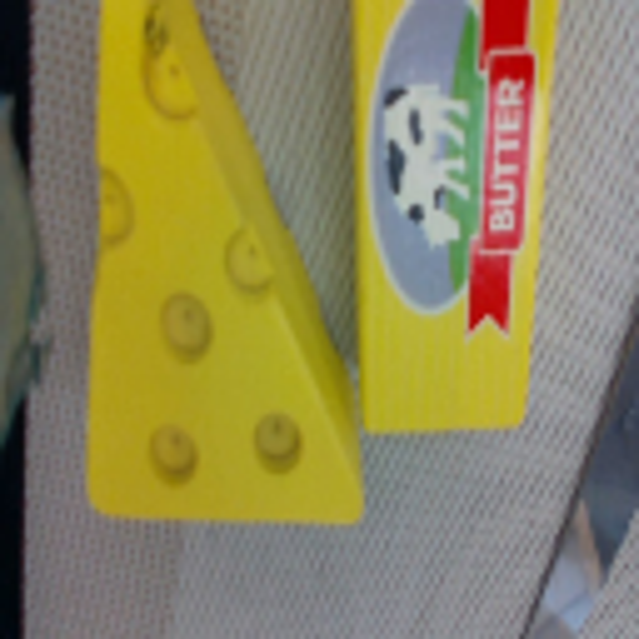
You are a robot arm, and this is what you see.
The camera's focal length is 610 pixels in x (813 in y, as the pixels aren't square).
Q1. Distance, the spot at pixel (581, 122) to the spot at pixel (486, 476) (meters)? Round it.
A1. They're about 0.06 meters apart.

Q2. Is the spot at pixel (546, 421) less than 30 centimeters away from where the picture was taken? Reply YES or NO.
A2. YES

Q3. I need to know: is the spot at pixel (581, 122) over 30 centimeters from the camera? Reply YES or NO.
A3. NO

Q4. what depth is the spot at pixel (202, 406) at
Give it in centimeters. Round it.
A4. About 11 centimeters.

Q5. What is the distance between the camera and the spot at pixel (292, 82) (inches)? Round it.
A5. Approximately 5 inches.

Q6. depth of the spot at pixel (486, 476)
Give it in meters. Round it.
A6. 0.15 meters from the camera.

